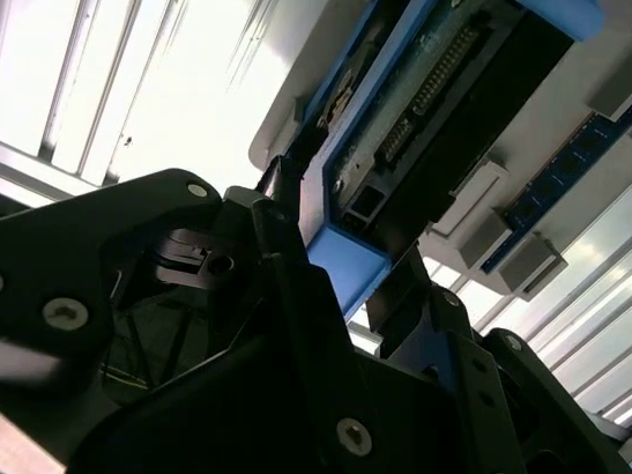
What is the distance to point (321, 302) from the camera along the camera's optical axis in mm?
87

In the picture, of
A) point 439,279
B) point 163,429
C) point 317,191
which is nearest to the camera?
point 163,429

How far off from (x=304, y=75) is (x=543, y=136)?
140mm

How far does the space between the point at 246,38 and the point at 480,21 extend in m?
0.17

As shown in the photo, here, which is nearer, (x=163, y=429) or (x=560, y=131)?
(x=163, y=429)

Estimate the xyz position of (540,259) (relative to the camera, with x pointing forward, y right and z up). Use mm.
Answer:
(284, 138, -14)

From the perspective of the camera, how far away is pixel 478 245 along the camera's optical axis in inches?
11.17

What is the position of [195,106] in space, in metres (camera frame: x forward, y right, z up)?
(0.259, -0.068, 0.074)

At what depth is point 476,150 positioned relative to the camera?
110 millimetres

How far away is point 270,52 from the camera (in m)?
0.24

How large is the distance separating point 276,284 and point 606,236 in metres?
0.30

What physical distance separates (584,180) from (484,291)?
99mm

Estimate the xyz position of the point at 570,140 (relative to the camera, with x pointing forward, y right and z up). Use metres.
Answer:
(0.261, 0.144, 0.055)

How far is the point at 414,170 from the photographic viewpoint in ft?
0.37

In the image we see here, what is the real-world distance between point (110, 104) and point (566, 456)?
0.865 ft

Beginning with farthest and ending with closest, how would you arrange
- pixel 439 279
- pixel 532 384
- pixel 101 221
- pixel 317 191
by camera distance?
1. pixel 439 279
2. pixel 317 191
3. pixel 532 384
4. pixel 101 221

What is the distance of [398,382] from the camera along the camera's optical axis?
8.7cm

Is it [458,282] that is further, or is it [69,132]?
[458,282]

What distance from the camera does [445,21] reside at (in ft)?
0.36

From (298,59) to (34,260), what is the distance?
0.20 metres

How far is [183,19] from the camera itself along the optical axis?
23.5 centimetres

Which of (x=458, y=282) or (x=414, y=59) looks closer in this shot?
(x=414, y=59)

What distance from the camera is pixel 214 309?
105 mm
